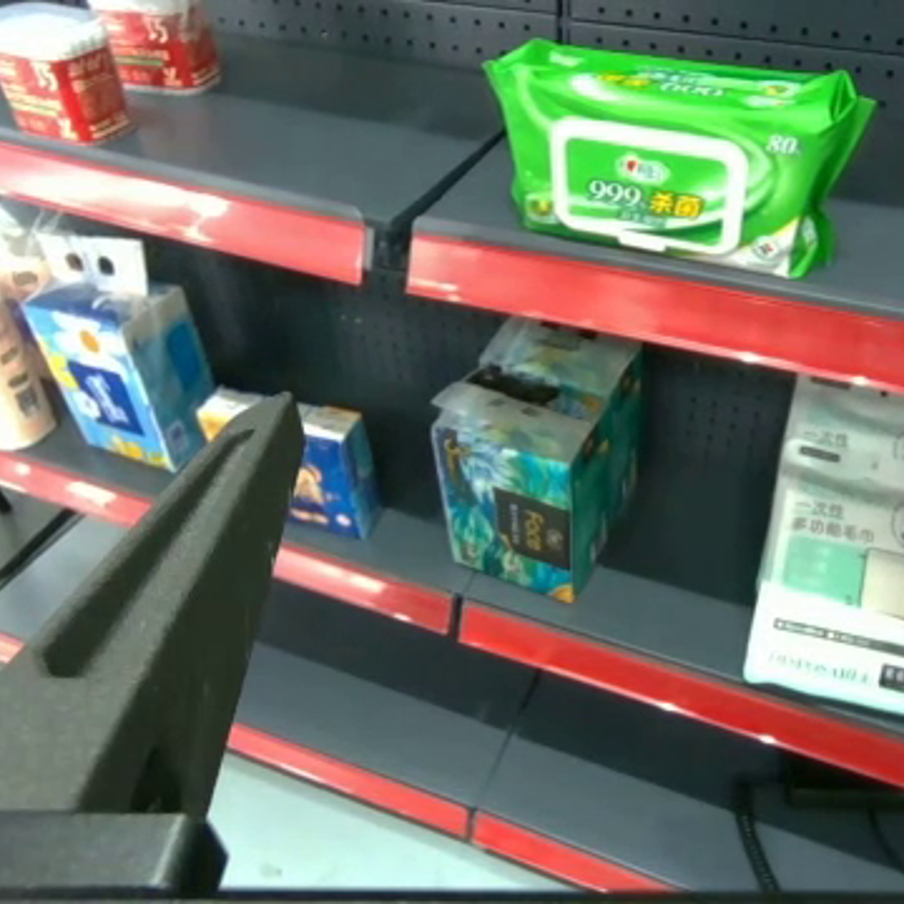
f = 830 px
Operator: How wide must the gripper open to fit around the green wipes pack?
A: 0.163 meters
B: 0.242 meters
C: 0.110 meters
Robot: C
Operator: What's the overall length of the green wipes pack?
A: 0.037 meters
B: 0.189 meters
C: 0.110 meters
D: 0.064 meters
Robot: B
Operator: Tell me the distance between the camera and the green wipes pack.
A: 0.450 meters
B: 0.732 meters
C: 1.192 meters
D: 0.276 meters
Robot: A
